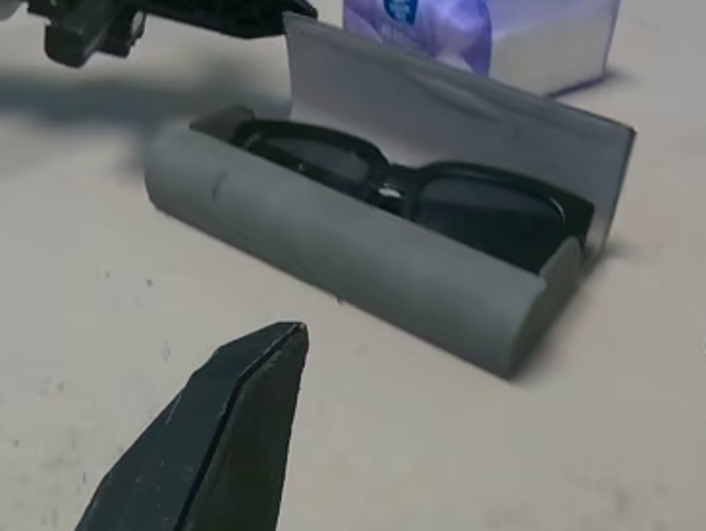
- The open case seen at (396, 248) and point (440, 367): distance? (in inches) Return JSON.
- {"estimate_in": 1.6}
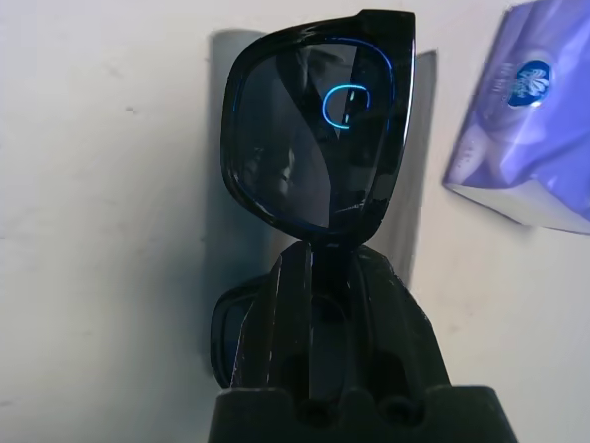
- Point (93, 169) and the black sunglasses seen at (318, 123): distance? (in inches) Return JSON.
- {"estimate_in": 3.8}
